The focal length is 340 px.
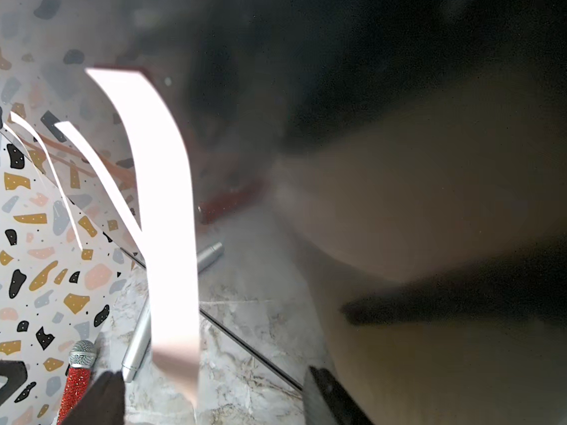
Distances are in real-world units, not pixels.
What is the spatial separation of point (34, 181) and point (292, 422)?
56.7cm

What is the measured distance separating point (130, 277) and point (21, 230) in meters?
0.232

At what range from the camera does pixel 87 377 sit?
597 mm

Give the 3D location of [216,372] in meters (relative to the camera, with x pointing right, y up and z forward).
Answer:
(-0.107, -0.228, 0.518)

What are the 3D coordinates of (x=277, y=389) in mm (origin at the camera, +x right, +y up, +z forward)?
(-13, -223, 476)

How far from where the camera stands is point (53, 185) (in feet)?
1.896

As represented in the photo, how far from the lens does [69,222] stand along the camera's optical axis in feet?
2.012

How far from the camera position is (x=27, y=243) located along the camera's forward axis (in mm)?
557

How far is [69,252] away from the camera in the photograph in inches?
24.60

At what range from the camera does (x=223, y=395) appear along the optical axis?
0.499 m

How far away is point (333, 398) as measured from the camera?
0.085 metres

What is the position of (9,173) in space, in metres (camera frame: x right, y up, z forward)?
(-0.487, 0.063, 0.512)

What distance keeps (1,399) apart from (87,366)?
405 millimetres

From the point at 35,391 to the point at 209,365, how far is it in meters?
0.410

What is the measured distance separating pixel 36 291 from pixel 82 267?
0.313 ft

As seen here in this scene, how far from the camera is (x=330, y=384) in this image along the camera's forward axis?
90mm

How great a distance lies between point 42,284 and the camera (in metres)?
0.591
